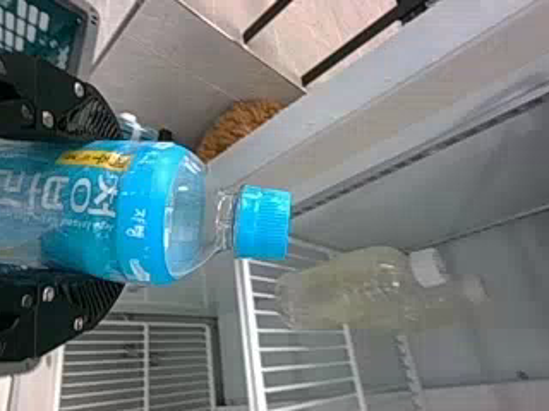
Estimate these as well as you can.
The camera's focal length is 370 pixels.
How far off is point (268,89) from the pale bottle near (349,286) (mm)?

1060

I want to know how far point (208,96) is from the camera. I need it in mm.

1258

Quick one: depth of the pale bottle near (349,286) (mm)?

330

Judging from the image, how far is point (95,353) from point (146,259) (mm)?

648

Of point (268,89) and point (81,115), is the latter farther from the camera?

no

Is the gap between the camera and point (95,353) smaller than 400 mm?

no

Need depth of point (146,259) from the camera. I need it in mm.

138

